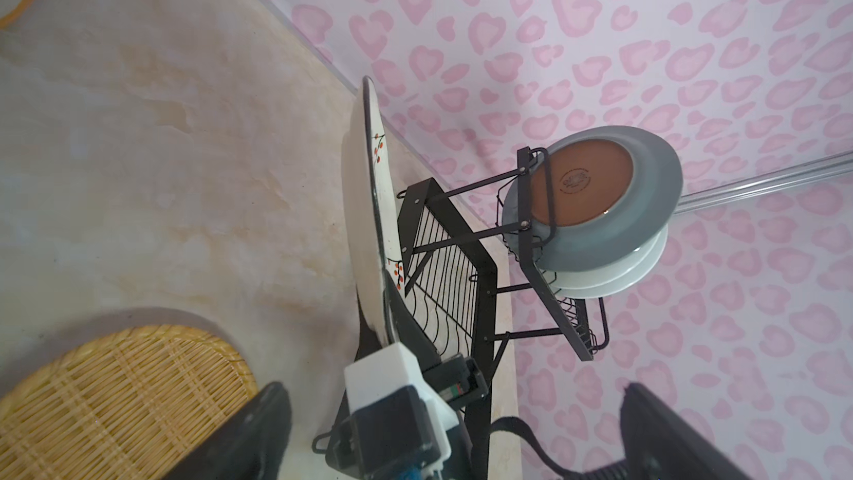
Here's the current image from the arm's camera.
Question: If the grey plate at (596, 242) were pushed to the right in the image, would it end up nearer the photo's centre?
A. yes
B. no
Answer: B

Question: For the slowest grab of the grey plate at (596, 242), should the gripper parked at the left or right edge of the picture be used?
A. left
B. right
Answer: A

